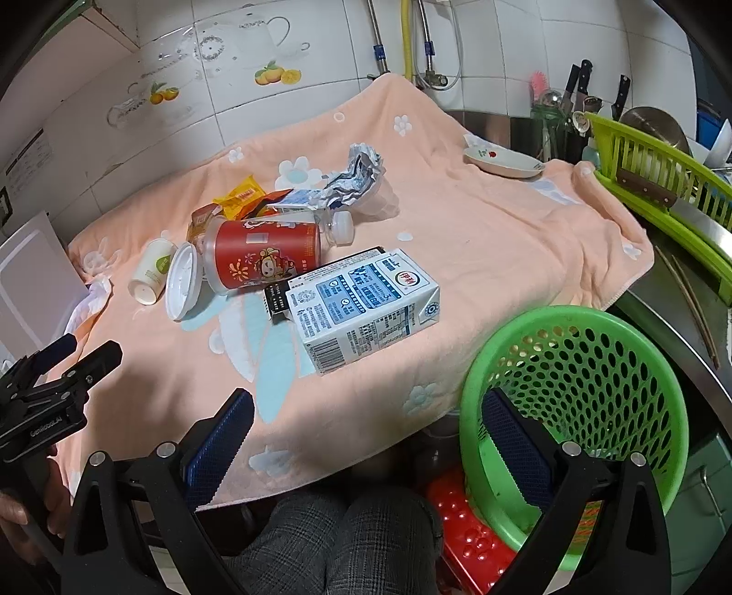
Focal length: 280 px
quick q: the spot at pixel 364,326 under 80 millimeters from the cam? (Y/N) N
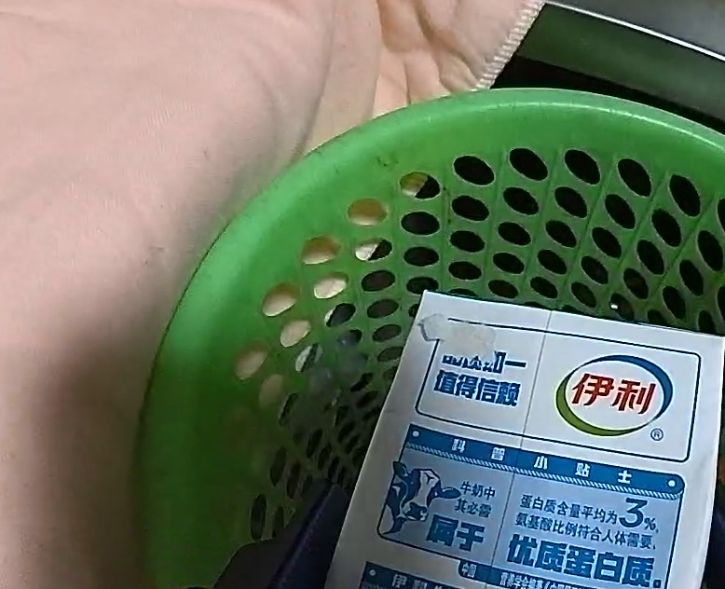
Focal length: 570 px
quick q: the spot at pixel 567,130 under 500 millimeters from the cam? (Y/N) Y
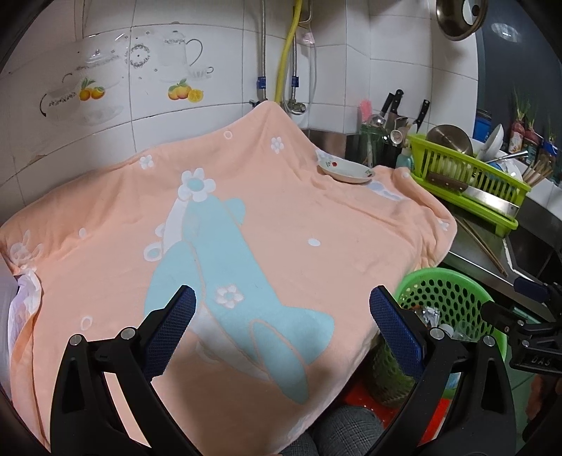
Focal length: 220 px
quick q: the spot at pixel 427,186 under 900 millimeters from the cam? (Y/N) Y
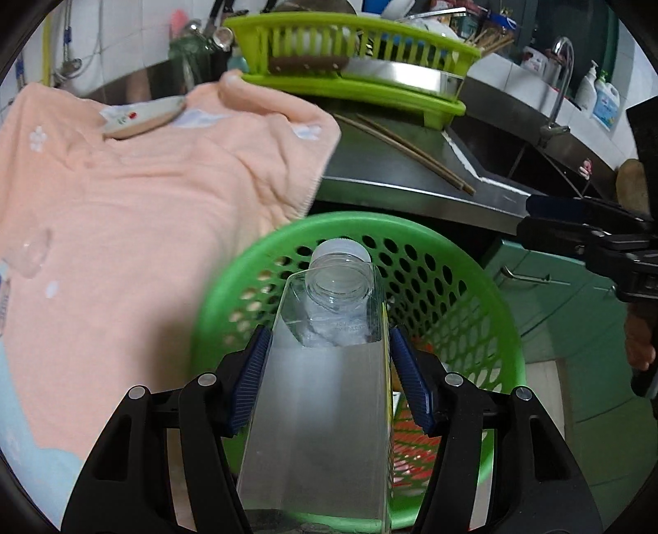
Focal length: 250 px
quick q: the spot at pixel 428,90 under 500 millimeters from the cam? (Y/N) Y
